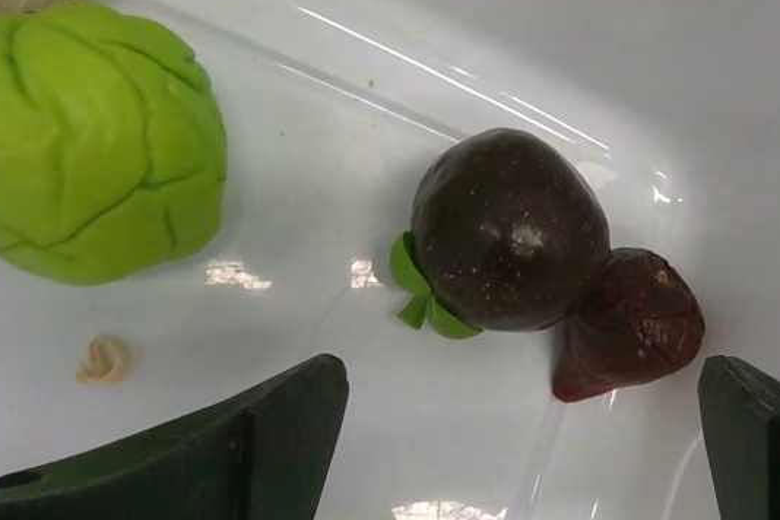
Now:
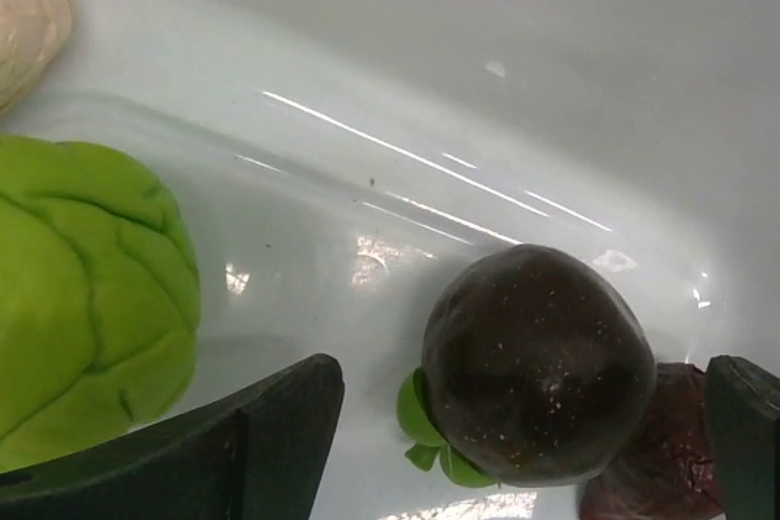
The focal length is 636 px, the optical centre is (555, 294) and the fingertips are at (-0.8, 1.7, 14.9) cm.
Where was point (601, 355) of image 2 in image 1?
[556, 203]
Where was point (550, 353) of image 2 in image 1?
[514, 198]
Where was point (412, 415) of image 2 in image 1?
[403, 268]
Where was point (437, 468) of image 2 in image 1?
[426, 324]
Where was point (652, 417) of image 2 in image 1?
[609, 282]
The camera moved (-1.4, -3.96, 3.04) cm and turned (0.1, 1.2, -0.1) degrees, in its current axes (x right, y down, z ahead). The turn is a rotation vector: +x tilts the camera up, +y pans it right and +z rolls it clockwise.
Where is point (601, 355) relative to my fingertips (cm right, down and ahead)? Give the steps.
Same point in image 1: (556, 203)
Lens distortion: small
With the camera's turn undone = (556, 203) rotated by (-0.1, -1.2, 0.1) degrees = (543, 204)
Disparity in y = 204 - 355 = -151 px
Pixels from centre = 204 - 294 = -90 px
Depth = (focal length × move down - pixels from centre × move ahead) / disparity = (636 × (-3.96) - (-90) × 3.04) / (-151) = (-2518.56 - (-273.6)) / (-151) = -2244.96 / (-151) = 14.9 cm
Right of the camera = (x - centre x) × depth / focal length = (601 - 555) × 14.9 / 636 = 1.1 cm
Down from the camera = (y - centre y) × depth / focal length = (355 - 294) × 14.9 / 636 = 1.4 cm
From the fingertips = (right, down, depth) - fingertips = (1.1, 1.4, 14.9) - (-0.8, 1.7, 14.9) = (1.9, -0.3, 0.0) cm
Would the fingertips close on that exact spot? yes
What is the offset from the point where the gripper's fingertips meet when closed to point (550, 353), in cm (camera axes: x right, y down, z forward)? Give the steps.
Same point in image 1: (514, 198)
Lens distortion: small
With the camera's turn undone = (514, 198) rotated by (-0.1, -1.2, 0.1) degrees = (501, 199)
Disparity in y = 199 - 353 = -154 px
Pixels from centre = 199 - 294 = -95 px
Depth = (focal length × move down - pixels from centre × move ahead) / disparity = (636 × (-3.96) - (-95) × 3.04) / (-154) = (-2518.56 - (-288.8)) / (-154) = -2229.76 / (-154) = 14.5 cm
Right of the camera = (x - centre x) × depth / focal length = (550 - 555) × 14.5 / 636 = -0.1 cm
Down from the camera = (y - centre y) × depth / focal length = (353 - 294) × 14.5 / 636 = 1.3 cm
From the fingertips = (right, down, depth) - fingertips = (-0.1, 1.3, 14.5) - (-0.8, 1.7, 14.9) = (0.7, -0.4, -0.4) cm
Would the fingertips close on that exact spot? yes
